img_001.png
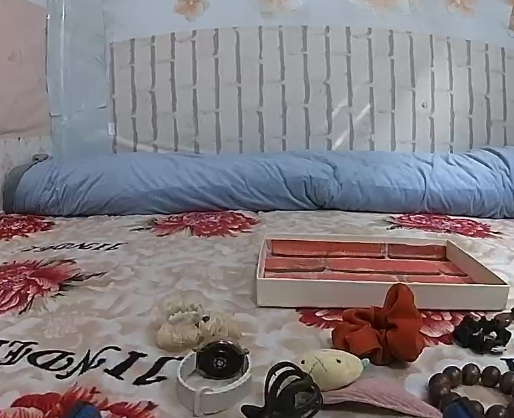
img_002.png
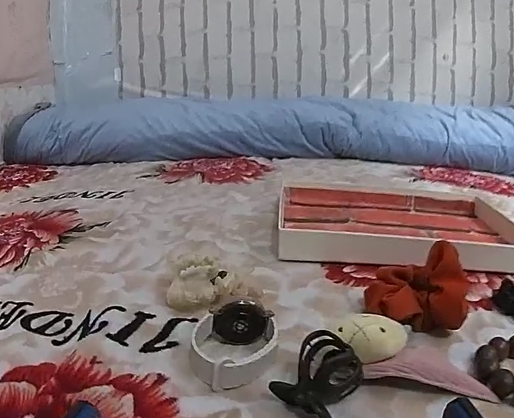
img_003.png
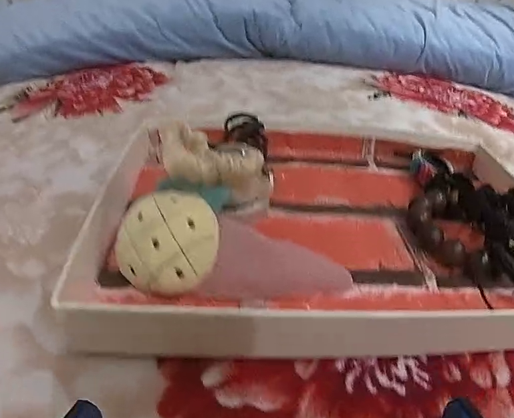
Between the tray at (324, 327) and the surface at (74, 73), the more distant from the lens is the surface at (74, 73).
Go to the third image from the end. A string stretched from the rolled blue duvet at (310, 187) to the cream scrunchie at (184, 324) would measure 74.1 cm.
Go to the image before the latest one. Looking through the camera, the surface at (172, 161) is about 104.4 cm away.
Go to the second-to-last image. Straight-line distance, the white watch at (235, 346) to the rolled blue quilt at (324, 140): 79.9 cm.
